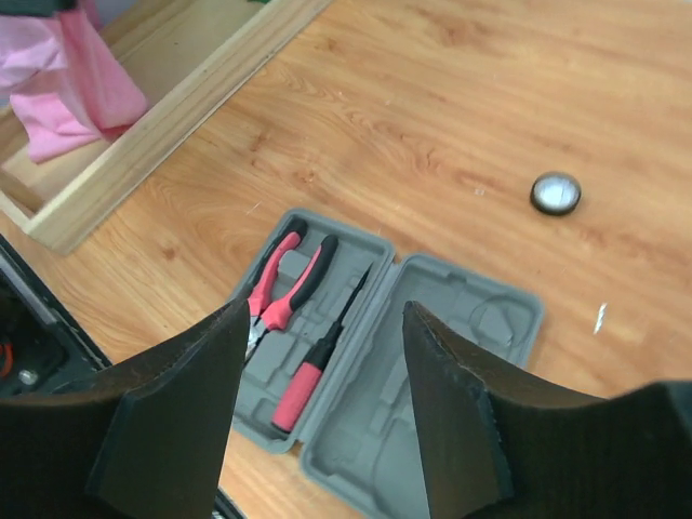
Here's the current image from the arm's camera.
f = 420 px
From the viewpoint of this photo, the surface at (62, 122) is 56.2 centimeters away.
Straight-line distance, the surface at (484, 120) to the surface at (242, 105): 30.4 centimeters.
The camera sees the surface at (646, 56) at a depth of 45.4 centimeters.
In this image, the depth of the surface at (230, 260) is roughly 43.8 centimeters.
Along the camera's viewing axis, the surface at (460, 486) is 8.1 centimeters out.
From the lens, the surface at (149, 92) is about 59.2 centimeters away.
